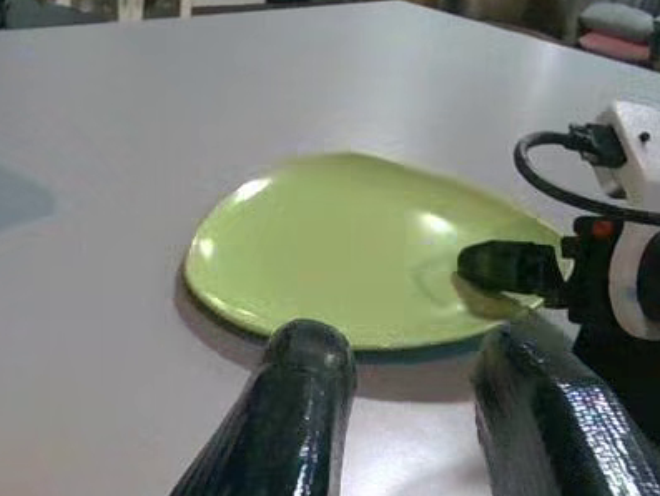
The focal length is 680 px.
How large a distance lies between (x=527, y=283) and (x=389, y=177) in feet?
0.55

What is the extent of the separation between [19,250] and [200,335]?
121 millimetres

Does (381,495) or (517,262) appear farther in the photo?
(517,262)

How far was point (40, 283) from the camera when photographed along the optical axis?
344 mm

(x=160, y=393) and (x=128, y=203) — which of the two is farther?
(x=128, y=203)

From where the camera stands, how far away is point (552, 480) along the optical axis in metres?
0.06

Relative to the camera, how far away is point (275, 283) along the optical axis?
370 millimetres

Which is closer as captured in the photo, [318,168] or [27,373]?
[27,373]

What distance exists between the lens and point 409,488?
0.26 metres

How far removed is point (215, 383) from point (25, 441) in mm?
78

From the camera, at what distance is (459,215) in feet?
1.54

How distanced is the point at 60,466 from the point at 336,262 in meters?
0.20

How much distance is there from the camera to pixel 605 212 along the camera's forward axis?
318 millimetres

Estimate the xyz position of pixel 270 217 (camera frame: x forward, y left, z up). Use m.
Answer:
(0.436, 0.037, 0.019)

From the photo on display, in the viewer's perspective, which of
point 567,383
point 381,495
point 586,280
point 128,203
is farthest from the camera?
point 128,203

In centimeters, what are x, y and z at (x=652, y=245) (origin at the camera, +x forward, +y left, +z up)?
(31.3, -15.2, 0.1)

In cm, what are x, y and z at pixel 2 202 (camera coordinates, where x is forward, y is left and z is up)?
(41.6, 19.6, 2.7)

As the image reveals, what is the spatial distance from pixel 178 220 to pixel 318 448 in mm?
370

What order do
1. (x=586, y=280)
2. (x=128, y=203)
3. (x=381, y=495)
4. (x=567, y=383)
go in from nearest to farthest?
1. (x=567, y=383)
2. (x=381, y=495)
3. (x=586, y=280)
4. (x=128, y=203)

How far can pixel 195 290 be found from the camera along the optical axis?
1.127ft

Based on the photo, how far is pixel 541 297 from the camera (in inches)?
14.56

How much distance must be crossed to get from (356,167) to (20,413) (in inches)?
12.17

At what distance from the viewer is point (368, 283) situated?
38.4 cm
